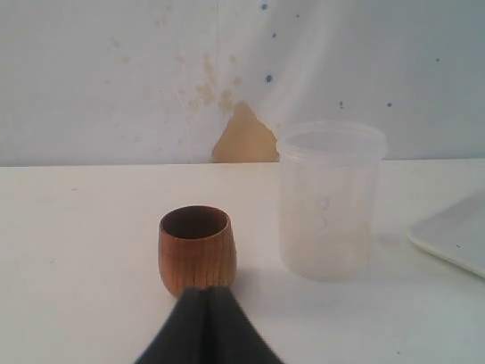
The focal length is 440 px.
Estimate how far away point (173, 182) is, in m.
0.68
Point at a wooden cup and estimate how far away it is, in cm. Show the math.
Position in the image: (195, 248)
Endpoints: (158, 256), (234, 242)
Apparent size = sqrt((234 - 158)^2 + (256 - 242)^2) = 77 px
True size ≈ 6.8 cm
Distance = focal length * true size / apparent size = 440 * 6.8 / 77 = 38.9 cm
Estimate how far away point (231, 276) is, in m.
0.40
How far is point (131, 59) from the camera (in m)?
0.71
